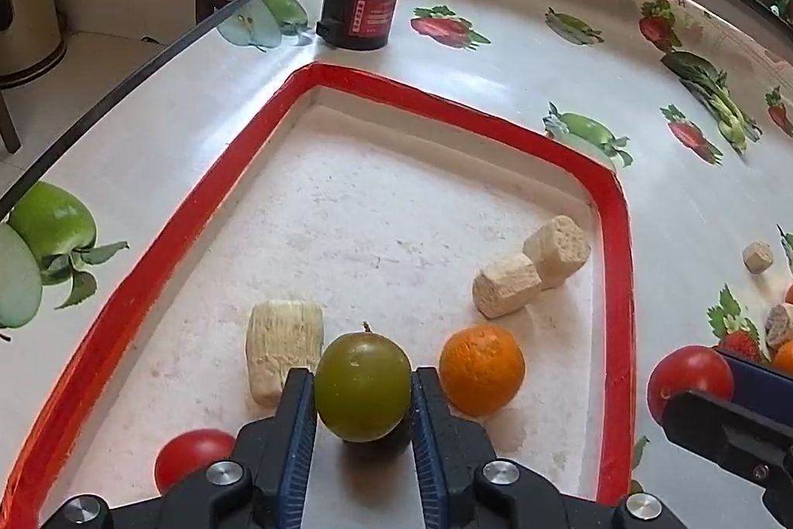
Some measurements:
Query: If a robot told to pick up whichever of the red tomato at (197, 448) or the green fruit at (365, 371) is on the right grabbed the wrong one, which did it grab? Answer in JSON.
Result: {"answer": "the red tomato"}
Query: Which direction word would mislead someone about where the green fruit at (365, 371) is relative to the red tomato at (197, 448), left or right? Answer in JSON.
Result: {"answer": "left"}
